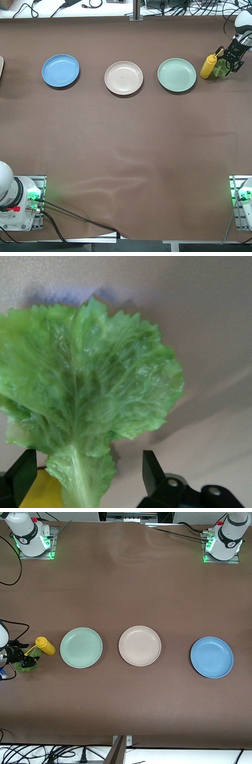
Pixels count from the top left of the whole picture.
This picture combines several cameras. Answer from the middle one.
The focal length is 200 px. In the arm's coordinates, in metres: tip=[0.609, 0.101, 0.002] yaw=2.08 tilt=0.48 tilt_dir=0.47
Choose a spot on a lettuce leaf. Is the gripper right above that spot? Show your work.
Lettuce leaf: at (77, 398)
Going straight down, the gripper lands at: (91, 456)
Gap right in the image: about -0.004 m
Gap up in the image: about 0.070 m
Image right, in the arm's axes = (cos(yaw), sin(yaw)) = (cos(2.08), sin(2.08)) = (-0.487, 0.873)
Image up, in the arm's axes = (-sin(yaw), cos(yaw)) = (-0.873, -0.487)
Move = gap right * image right + gap up * image up = -0.004 * (-0.487, 0.873) + 0.070 * (-0.873, -0.487) = (-0.059, -0.038) m
Goal = tip + move = (0.609, 0.101) + (-0.059, -0.038) = (0.550, 0.063) m
Distance to move = sqrt((-0.059)^2 + (-0.038)^2) = 0.070 m
Lined up (within 0.02 m)? 0.070 >= 0.02, so no
